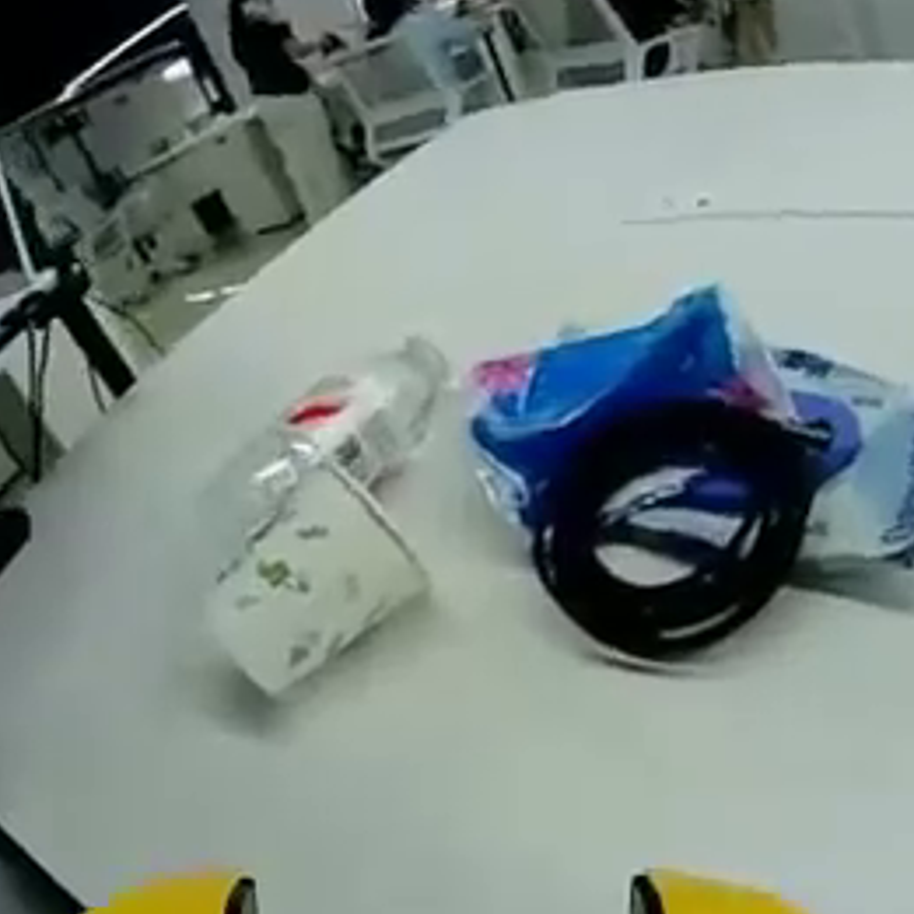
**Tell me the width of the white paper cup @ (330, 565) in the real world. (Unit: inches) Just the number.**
3.2

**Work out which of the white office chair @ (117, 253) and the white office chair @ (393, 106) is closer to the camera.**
white office chair @ (393, 106)

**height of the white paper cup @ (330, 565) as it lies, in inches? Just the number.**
2.4

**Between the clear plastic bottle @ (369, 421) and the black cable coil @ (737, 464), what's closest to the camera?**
black cable coil

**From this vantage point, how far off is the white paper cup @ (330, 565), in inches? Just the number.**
11.1

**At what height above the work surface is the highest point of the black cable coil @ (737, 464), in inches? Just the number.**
1.2

